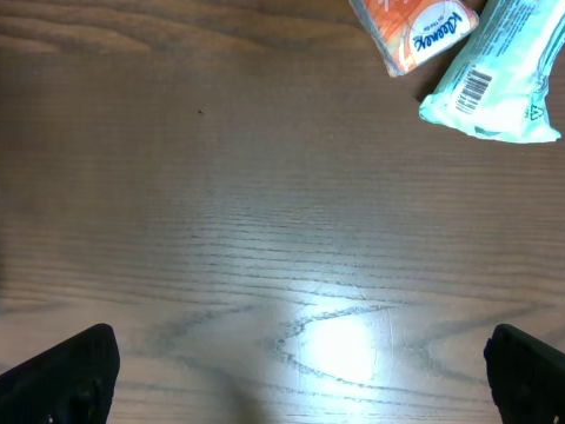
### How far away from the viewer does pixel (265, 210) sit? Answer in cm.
27.2 cm.

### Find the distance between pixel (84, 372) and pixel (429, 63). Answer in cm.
24.6 cm.

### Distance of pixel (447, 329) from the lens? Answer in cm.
28.7 cm.

